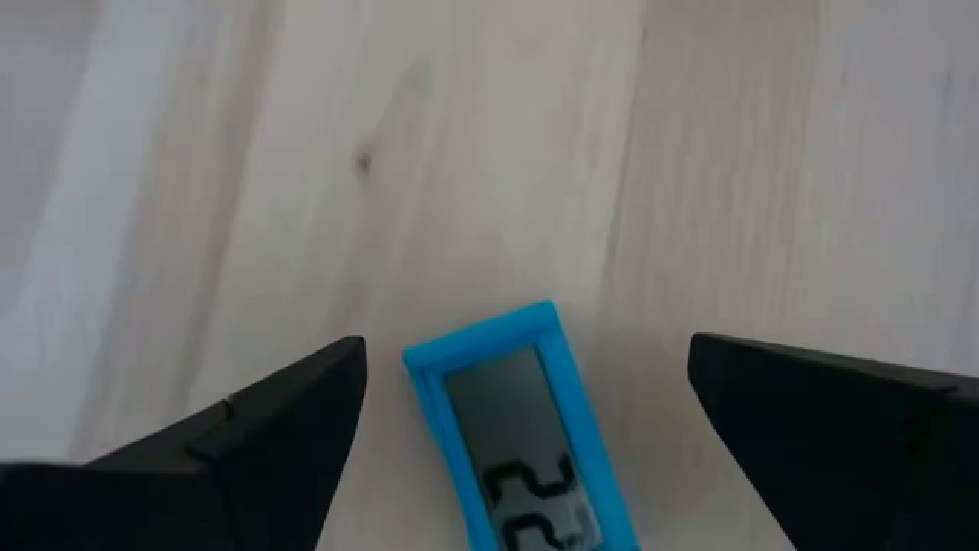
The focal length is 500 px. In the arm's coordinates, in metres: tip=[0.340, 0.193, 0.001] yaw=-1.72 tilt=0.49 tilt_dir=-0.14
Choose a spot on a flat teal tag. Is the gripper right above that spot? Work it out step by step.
Flat teal tag: pixel (520, 436)
Where the gripper would land: (536, 358)
Gap right in the image ≈ -0.004 m
Gap up in the image ≈ -0.017 m
Image right, in the arm's axes = (cos(yaw), sin(yaw)) = (cos(-1.72), sin(-1.72)) = (-0.149, -0.989)
Image up, in the arm's axes = (-sin(yaw), cos(yaw)) = (0.989, -0.149)
Move = gap right × image right + gap up × image up = -0.004 × (-0.149, -0.989) + (-0.017) × (0.989, -0.149) = (-0.016, 0.006) m
New position = tip + move = (0.340, 0.193) + (-0.016, 0.006) = (0.324, 0.199) m
Length of the move = √((-0.016)² + 0.006²) = 0.017 m
Lined up (within 0.02 m)? 0.017 < 0.02, so yes
